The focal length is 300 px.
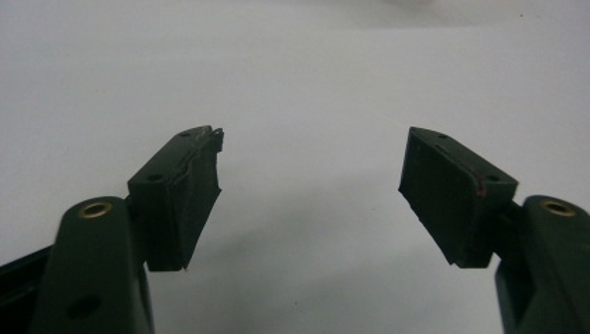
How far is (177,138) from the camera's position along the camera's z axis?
9.7 cm

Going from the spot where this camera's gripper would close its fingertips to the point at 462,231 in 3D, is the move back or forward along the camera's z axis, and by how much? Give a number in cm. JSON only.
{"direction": "back", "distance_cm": 2.7}

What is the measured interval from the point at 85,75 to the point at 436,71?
22.0cm

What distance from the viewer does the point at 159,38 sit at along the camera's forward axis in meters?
0.18

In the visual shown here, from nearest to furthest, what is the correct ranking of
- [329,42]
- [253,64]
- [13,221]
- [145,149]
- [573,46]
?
[13,221] < [145,149] < [253,64] < [329,42] < [573,46]

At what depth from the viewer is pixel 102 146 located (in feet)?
0.43

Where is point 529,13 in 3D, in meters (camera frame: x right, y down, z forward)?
(0.247, -0.163, 0.316)

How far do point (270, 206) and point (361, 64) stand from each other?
128 mm

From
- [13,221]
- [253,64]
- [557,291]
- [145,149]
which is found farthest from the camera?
[253,64]

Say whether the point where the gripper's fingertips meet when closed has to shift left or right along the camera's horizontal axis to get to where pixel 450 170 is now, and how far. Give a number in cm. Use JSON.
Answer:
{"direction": "right", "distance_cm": 3.9}

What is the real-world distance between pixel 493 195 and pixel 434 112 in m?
0.13

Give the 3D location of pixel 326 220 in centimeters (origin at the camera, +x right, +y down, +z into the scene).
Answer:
(1.3, 2.3, 13.1)

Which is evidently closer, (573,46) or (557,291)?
(557,291)

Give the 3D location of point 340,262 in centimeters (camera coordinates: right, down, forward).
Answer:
(1.8, 3.8, 12.2)

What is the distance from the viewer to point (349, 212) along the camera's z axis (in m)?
0.14

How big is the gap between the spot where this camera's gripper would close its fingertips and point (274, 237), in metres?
0.04

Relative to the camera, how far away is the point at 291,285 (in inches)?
4.43

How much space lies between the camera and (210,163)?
0.330ft

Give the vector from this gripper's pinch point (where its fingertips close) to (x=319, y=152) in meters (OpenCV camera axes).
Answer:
(0.007, -0.003, 0.046)

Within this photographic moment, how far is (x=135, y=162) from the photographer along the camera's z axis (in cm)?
13.1

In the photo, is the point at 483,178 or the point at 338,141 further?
the point at 338,141

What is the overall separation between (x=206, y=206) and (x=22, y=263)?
0.148 ft

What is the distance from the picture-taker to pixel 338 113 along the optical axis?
173 mm

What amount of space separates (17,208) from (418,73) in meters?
0.23

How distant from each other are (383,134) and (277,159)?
6.4 cm

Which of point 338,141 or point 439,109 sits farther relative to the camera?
point 439,109

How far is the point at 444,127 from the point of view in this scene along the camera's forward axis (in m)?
0.18
